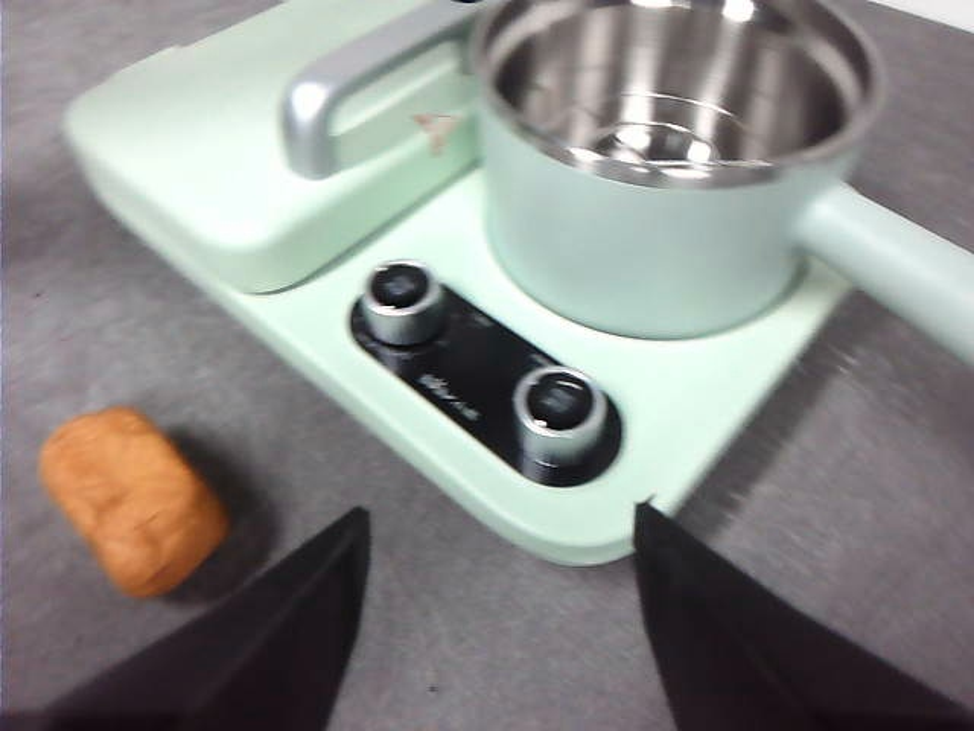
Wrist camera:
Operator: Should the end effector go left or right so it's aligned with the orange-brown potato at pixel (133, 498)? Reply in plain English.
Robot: Relative to the end effector, the orange-brown potato at pixel (133, 498) falls on the left.
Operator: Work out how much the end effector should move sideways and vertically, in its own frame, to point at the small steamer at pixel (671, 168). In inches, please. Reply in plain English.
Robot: To line the gripper up with the small steamer at pixel (671, 168) in its own frame, it should move 2.2 in to the right and 2.0 in up.
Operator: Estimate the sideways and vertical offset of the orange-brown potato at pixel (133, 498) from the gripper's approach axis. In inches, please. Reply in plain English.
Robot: To center the orange-brown potato at pixel (133, 498) on the tool axis, the gripper moves 5.5 in to the left and 2.7 in down.
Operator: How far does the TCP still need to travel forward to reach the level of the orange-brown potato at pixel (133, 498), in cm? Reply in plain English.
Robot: The forward distance from the fingertips along the gripper's axis to the orange-brown potato at pixel (133, 498) is 12.0 cm.
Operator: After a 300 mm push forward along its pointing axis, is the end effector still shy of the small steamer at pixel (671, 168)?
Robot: No
